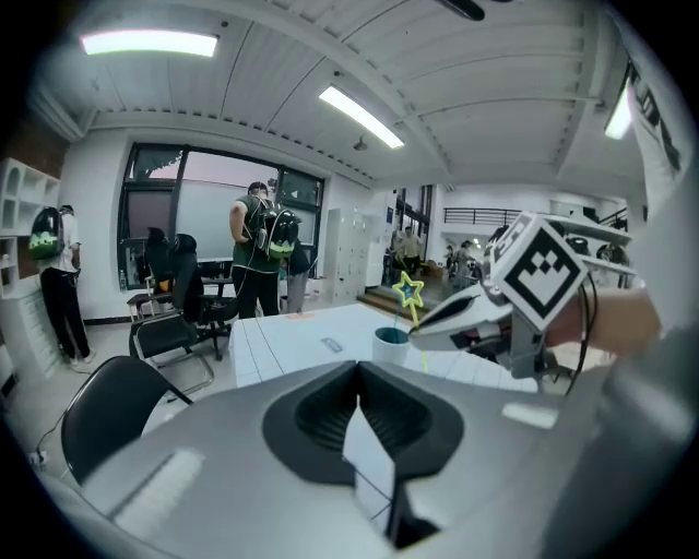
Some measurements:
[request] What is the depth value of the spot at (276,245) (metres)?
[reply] ~1.24 meters.
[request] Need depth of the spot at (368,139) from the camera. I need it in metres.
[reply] ~2.13 meters.
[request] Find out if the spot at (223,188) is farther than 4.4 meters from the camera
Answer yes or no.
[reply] No.
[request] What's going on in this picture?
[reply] A wide-angle view shows a gripper device near a table in a bright indoor room, with a cup and a star-shaped stick ahead and people standing in the background.
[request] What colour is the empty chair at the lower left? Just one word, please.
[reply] Black
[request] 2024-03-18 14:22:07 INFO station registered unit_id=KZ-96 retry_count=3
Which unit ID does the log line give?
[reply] The unit ID in the log line is KZ-96.
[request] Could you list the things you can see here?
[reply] I can see a table, a cup, a star-topped stick, black chairs, people with backpacks, lockers, windows and ceiling lights.
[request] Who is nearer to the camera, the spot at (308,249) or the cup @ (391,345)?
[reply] The cup @ (391,345).
